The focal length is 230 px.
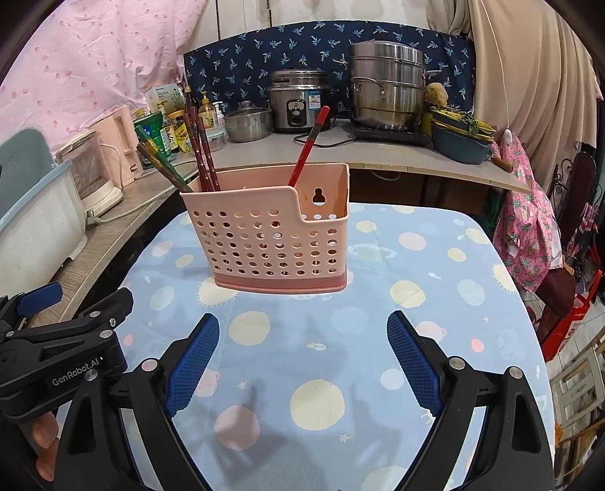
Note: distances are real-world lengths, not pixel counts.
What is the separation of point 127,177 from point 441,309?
83.4 centimetres

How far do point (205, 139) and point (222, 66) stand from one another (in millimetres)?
1025

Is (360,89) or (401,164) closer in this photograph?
(401,164)

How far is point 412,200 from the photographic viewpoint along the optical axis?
2.386 ft

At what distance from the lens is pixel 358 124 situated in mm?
738

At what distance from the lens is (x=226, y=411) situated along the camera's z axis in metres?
0.188

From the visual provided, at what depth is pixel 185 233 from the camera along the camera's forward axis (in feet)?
1.402

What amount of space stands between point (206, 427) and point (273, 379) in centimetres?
9.2

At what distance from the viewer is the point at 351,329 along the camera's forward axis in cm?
25.4

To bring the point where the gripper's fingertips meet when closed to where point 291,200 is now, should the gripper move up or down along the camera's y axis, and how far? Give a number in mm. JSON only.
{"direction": "up", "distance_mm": 87}

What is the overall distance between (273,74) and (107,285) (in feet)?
2.815

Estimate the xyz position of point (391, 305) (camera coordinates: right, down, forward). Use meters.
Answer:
(0.108, 0.064, 0.272)

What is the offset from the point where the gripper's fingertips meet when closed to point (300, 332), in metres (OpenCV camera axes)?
(-0.006, 0.053, 0.128)

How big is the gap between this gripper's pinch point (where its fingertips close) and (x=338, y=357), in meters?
0.129

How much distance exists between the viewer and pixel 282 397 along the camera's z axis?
200mm

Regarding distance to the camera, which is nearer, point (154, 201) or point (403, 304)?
point (403, 304)

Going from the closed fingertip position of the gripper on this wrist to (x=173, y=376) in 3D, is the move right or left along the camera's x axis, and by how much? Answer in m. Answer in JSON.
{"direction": "left", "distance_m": 0.047}

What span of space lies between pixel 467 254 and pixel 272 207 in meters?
0.325

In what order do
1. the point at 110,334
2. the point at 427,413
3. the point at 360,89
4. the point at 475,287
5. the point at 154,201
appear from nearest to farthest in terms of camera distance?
1. the point at 110,334
2. the point at 427,413
3. the point at 475,287
4. the point at 154,201
5. the point at 360,89

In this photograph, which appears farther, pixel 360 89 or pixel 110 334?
pixel 360 89

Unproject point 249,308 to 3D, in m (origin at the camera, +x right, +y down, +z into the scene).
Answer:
(-0.070, 0.070, 0.286)

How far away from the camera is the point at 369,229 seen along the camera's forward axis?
1.289 ft

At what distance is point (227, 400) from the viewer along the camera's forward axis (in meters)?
0.197

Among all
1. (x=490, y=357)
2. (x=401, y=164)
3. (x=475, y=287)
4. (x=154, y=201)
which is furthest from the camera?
(x=401, y=164)

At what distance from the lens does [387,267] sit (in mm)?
321

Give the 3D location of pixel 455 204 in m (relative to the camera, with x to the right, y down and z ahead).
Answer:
(0.538, -0.175, 0.701)

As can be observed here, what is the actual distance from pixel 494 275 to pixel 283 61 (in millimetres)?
1140
